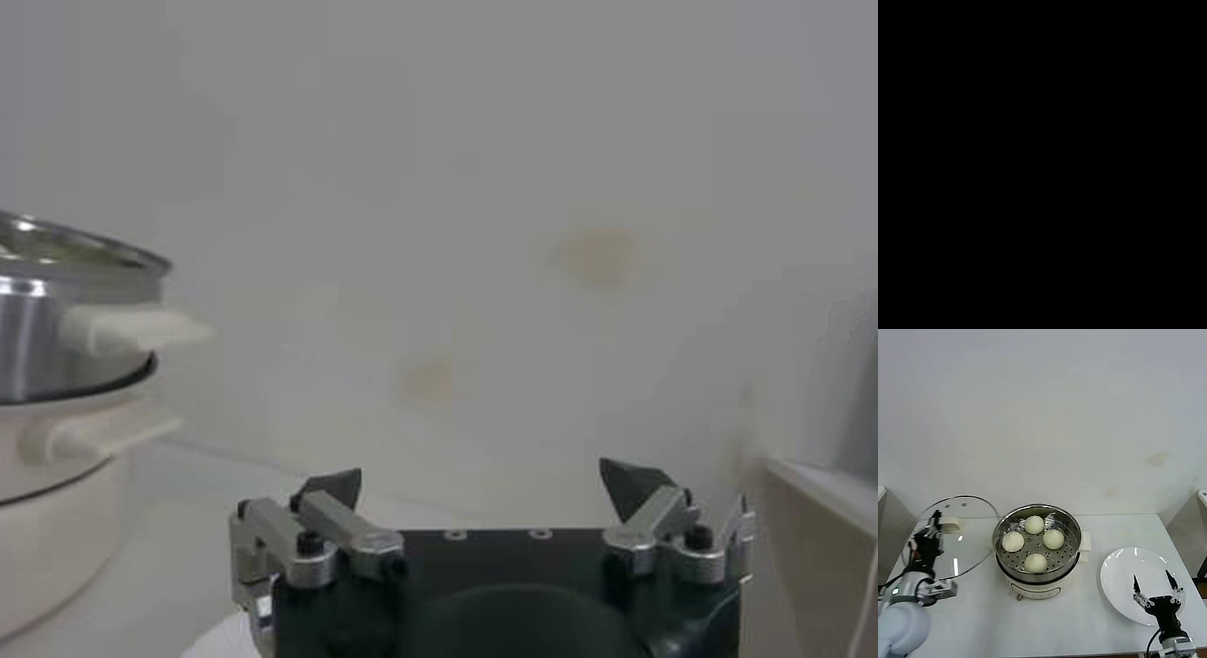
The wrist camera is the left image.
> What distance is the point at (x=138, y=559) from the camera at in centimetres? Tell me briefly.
Maybe 44.4 cm.
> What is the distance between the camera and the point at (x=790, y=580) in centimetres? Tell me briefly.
Around 64.9 cm.
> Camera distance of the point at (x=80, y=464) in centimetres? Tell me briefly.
35.2 cm from the camera.
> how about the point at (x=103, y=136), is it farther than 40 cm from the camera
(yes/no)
Yes.
